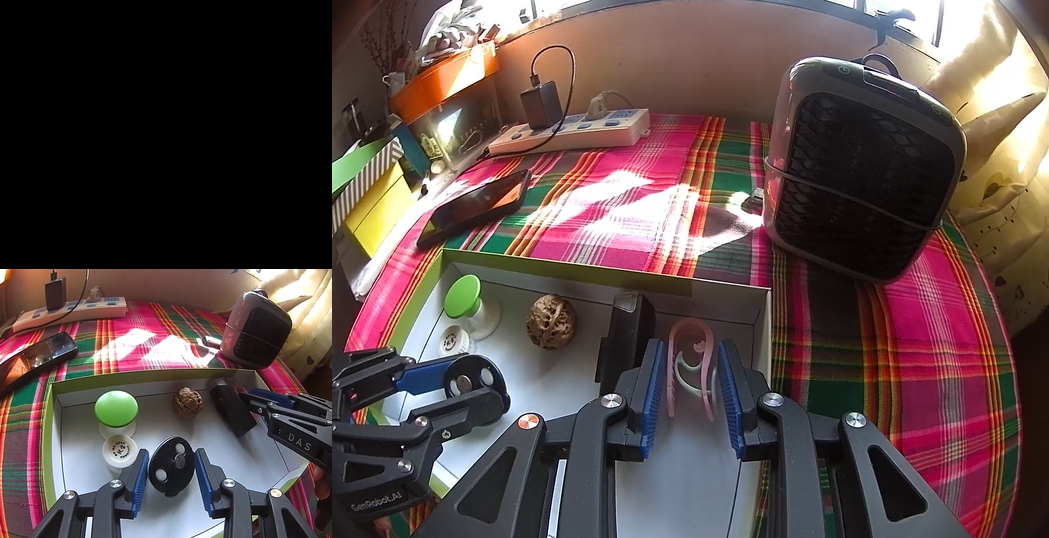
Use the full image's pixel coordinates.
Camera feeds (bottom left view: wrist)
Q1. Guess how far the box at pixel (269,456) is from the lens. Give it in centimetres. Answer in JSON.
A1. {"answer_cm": 15}

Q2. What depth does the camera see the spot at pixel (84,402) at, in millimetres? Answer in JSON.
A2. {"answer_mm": 140}

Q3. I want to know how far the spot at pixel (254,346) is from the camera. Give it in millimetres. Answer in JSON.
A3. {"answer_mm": 222}

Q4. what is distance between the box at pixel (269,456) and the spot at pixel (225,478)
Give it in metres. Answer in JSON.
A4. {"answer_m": 0.12}

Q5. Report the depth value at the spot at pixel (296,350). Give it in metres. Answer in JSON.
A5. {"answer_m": 0.50}

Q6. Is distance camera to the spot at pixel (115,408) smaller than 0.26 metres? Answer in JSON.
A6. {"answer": true}

